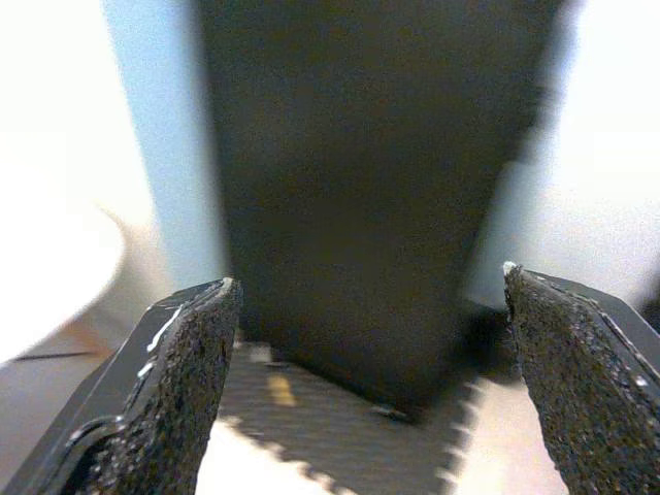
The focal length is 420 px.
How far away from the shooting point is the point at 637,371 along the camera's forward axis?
6.3 centimetres

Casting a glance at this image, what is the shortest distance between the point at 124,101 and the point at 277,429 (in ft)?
2.13

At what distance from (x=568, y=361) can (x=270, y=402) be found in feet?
2.76

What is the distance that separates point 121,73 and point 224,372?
67.3 centimetres

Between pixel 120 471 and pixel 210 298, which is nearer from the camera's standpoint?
pixel 120 471

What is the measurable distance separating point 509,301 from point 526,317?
0.44 inches

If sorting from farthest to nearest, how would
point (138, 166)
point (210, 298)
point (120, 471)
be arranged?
point (138, 166)
point (210, 298)
point (120, 471)

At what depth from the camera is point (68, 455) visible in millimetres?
56

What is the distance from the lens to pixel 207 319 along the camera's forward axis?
8.4 cm

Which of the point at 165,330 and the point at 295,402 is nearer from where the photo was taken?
the point at 165,330

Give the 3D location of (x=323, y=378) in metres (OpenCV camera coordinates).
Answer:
(-0.023, 0.280, 0.885)

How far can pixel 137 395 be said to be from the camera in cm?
6.2

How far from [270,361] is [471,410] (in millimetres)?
434

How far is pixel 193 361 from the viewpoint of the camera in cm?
7.6

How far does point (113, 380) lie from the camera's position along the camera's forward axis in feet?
0.21

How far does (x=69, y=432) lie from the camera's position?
2.31 inches

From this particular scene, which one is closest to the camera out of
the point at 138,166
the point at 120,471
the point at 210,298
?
the point at 120,471

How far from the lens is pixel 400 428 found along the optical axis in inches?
32.70

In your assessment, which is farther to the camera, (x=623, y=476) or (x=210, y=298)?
(x=210, y=298)

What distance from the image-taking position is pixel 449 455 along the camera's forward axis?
801mm

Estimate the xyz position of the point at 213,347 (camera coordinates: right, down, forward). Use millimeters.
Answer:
(-26, 21, 88)

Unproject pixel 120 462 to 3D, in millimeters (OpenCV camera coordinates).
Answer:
(-31, 31, 59)

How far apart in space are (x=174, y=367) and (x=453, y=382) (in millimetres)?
909
